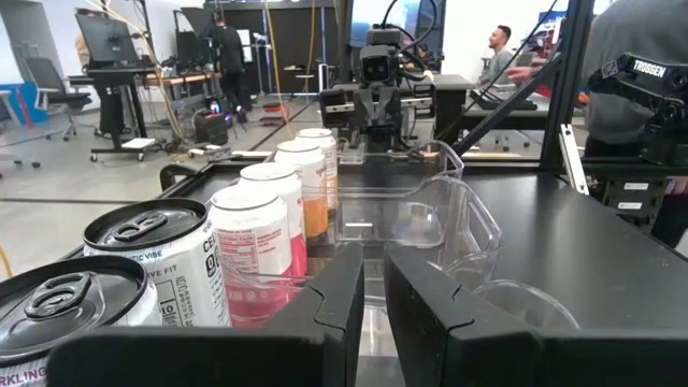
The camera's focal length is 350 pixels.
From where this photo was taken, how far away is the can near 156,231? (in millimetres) 161
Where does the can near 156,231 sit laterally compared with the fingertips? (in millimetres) left by 99
